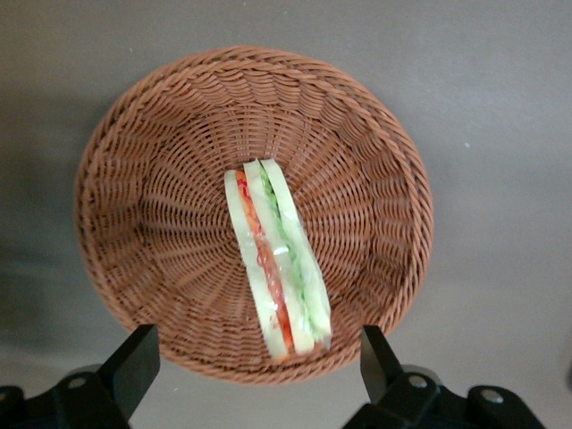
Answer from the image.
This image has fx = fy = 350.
Suppose a life-size photo of the sandwich is scaled to the real-world size of the basket at x=219, y=109. Does it get enlarged? -> yes
When sorting by increasing size, is it an error if the basket at x=219, y=109 comes earlier than the sandwich? -> yes
